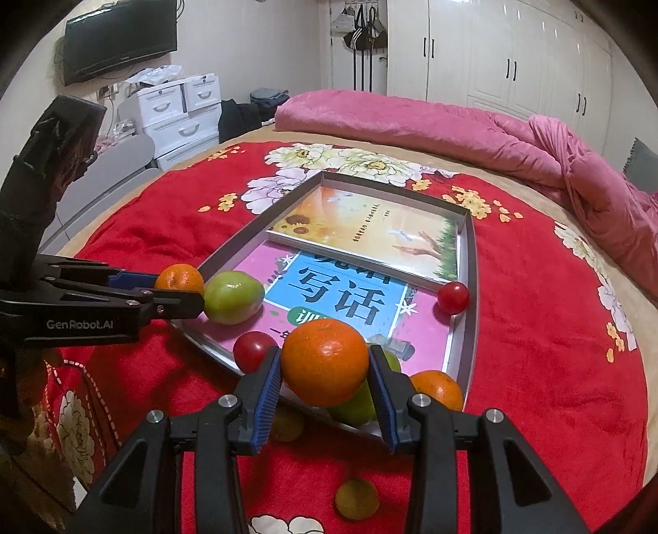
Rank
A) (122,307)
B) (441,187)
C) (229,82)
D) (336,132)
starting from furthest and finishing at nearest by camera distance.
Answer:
(229,82) > (336,132) > (441,187) > (122,307)

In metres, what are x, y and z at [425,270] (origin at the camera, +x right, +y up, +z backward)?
(0.094, 0.016, -0.228)

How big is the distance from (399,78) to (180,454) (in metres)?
2.836

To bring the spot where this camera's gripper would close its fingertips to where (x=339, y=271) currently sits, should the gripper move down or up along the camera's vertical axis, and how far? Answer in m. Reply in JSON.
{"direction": "up", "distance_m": 0.052}

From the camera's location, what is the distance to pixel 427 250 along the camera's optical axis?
0.258 m

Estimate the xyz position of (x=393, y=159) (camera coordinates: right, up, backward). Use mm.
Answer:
(137, 264, -457)

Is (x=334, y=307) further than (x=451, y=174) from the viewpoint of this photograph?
No

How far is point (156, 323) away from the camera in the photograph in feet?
0.639

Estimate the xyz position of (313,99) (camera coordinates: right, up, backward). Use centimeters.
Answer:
(-4.4, 63.8, -68.1)

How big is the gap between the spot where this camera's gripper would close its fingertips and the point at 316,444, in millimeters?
65

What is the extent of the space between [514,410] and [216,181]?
0.510 m

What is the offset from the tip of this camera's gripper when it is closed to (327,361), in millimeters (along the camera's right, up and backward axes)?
(-1, 7, 32)

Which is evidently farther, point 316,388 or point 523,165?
point 523,165

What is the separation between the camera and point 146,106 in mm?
778

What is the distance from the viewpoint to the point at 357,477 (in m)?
0.123

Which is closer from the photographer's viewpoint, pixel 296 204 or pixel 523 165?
pixel 296 204

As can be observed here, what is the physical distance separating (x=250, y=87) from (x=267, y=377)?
100.76 inches

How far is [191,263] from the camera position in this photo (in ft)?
0.868

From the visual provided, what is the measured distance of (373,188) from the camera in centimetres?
34.0

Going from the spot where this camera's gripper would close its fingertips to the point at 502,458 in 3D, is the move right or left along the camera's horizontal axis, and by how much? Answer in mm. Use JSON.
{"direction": "right", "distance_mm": 46}

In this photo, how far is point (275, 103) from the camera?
1.691m

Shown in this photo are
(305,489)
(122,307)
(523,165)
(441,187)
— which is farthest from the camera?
(523,165)

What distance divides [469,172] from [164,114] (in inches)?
56.60

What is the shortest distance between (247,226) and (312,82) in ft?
10.797

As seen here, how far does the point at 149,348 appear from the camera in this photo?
0.577ft

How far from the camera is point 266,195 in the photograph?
349 mm

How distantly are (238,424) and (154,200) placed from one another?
0.451m
